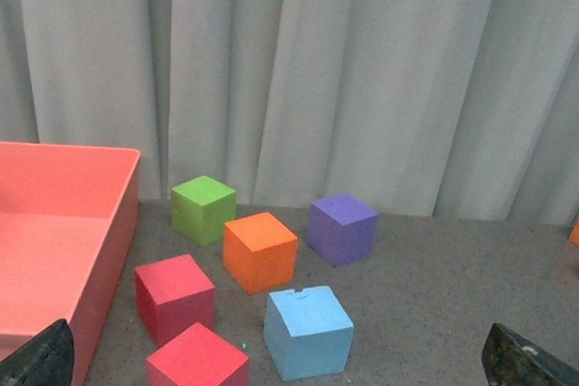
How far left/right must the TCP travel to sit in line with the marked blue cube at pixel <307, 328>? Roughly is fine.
Right 6 centimeters

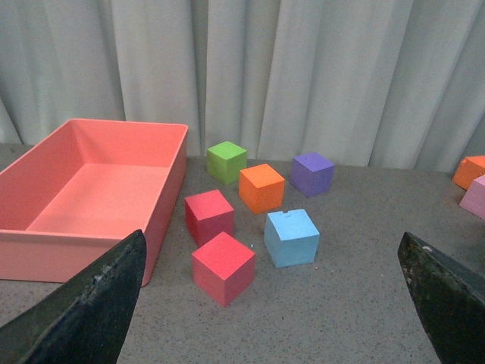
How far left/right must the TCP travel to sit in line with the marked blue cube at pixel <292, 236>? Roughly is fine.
Right 6 centimeters

